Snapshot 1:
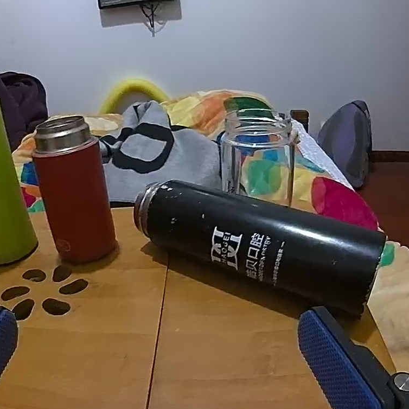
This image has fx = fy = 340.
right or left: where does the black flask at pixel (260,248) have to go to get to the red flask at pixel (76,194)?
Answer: Left
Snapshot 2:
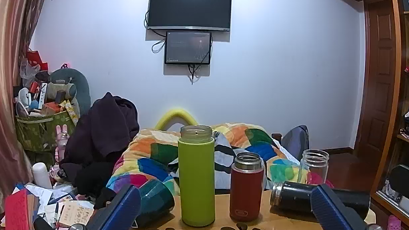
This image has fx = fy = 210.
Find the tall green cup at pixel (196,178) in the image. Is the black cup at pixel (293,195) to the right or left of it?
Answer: Right
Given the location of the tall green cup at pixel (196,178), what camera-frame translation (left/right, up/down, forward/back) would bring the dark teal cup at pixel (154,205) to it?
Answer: Right 7.8 cm, then up 5.4 cm, then back 0.1 cm
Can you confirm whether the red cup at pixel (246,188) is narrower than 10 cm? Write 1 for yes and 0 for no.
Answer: 1
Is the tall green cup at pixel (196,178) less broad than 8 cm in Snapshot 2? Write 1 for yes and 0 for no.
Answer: 1
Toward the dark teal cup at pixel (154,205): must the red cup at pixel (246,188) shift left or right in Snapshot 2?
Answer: Left
